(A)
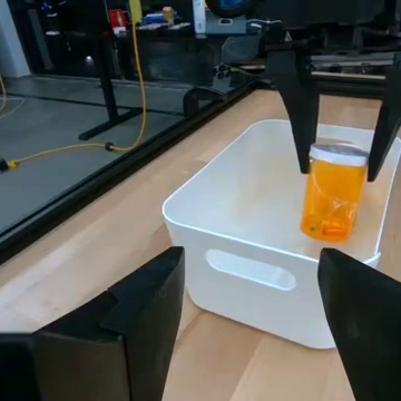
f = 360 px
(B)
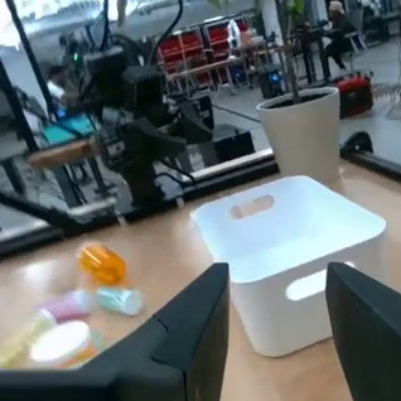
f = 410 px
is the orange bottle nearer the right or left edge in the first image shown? Right.
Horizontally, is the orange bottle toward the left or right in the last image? Left.
